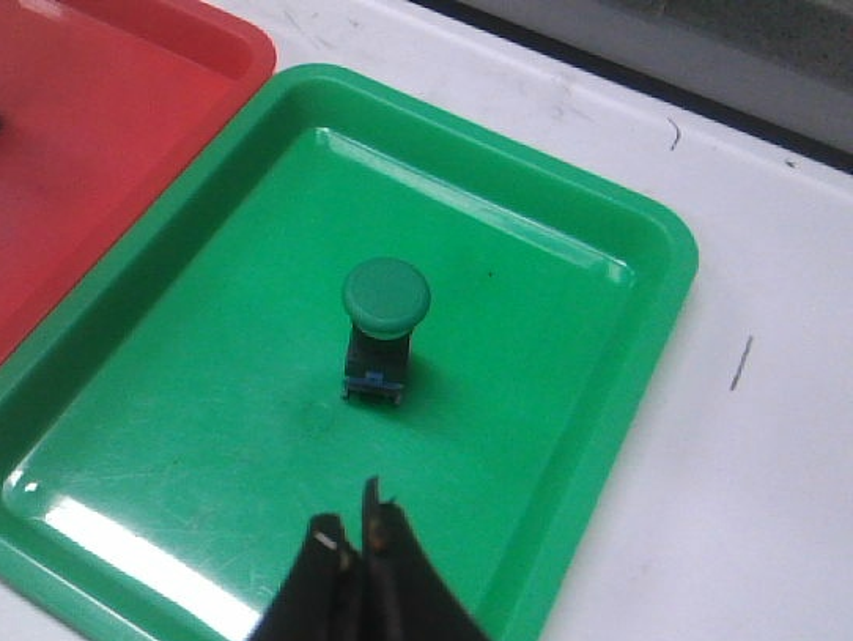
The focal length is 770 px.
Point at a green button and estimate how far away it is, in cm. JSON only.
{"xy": [386, 295], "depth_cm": 32.5}
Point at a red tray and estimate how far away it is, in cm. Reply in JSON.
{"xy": [109, 90], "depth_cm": 47.9}
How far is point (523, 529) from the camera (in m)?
0.346
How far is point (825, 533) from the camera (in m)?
0.362
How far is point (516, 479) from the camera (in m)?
0.365
